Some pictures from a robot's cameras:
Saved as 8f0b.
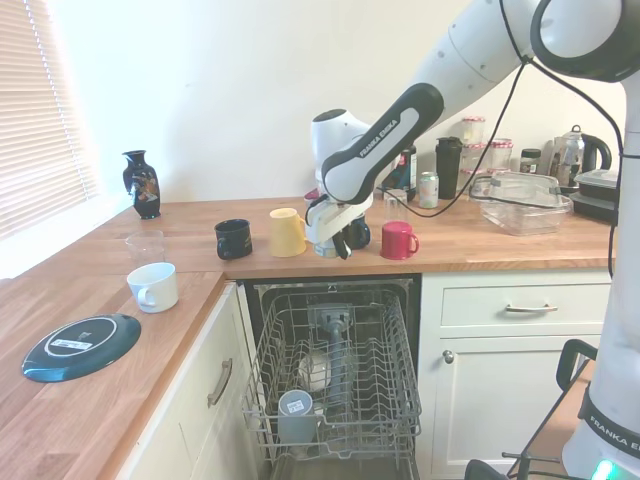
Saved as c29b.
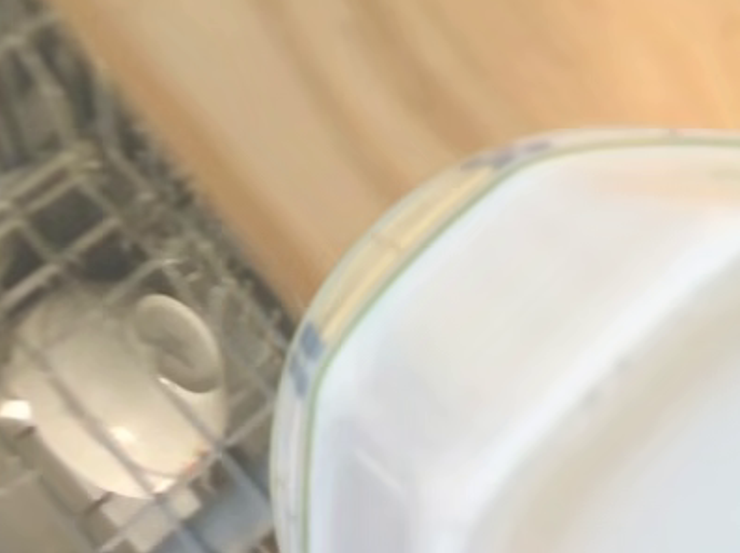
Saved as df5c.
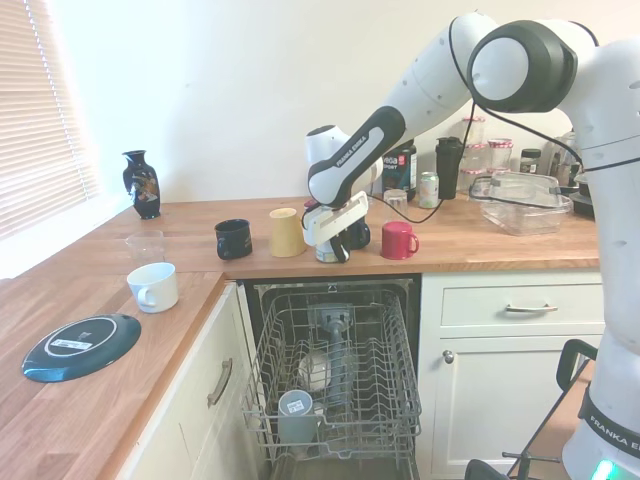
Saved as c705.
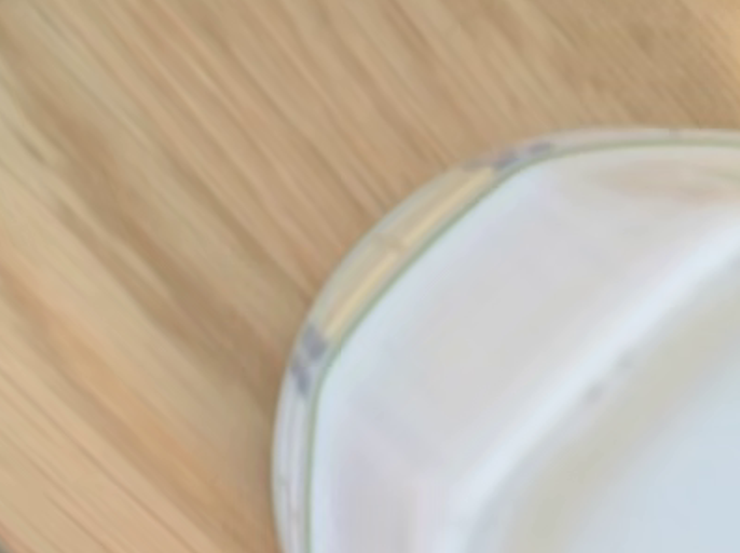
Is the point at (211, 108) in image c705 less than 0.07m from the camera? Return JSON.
{"value": false}

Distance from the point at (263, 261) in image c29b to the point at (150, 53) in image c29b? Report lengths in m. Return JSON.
{"value_m": 0.041}

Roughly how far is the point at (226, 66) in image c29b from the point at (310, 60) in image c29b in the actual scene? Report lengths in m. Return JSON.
{"value_m": 0.015}

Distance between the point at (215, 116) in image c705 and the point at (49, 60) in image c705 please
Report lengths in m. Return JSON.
{"value_m": 0.022}

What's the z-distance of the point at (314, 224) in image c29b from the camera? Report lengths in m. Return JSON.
{"value_m": 0.195}

